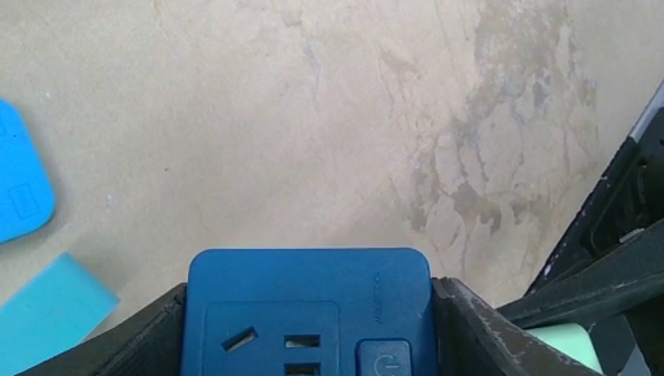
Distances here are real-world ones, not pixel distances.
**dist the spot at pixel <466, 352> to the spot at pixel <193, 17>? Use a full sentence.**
Going straight from the spot at pixel <466, 352> to the spot at pixel <193, 17> covers 27.0 cm.

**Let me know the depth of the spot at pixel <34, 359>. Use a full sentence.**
The spot at pixel <34, 359> lies at roughly 21.3 cm from the camera.

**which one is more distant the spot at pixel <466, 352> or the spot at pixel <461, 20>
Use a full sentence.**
Comparing the spot at pixel <466, 352> with the spot at pixel <461, 20>, the object at greater depth is the spot at pixel <461, 20>.

